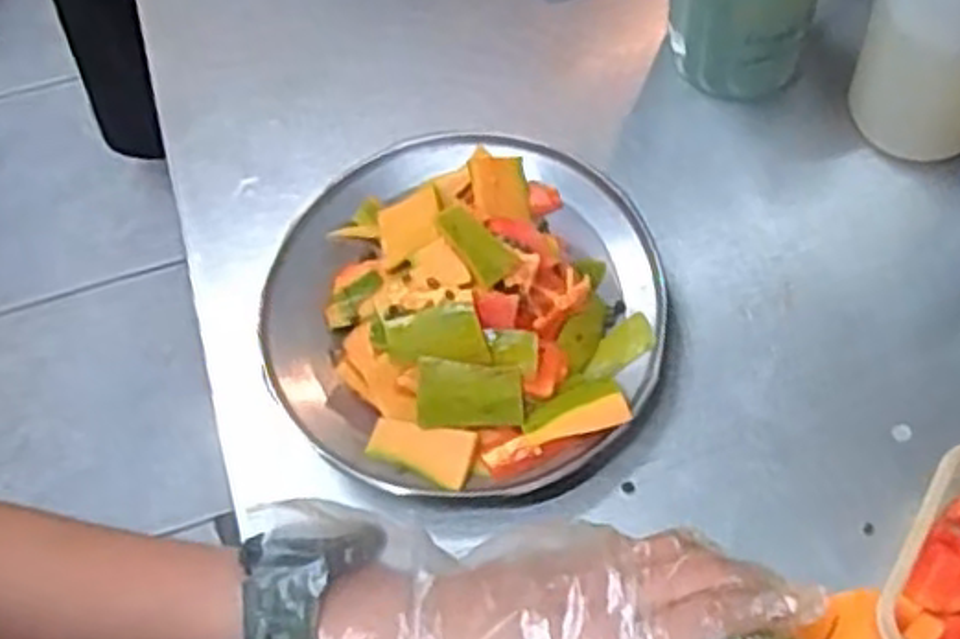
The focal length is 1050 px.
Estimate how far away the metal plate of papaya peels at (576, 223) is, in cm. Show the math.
Edges: (259, 317), (669, 317)
True size: about 20.6 cm
Size in pixels = 669 - 259 = 410 px
Distance from the camera = focal length * true size / size in pixels = 1050 * 20.6 / 410 = 52.8 cm
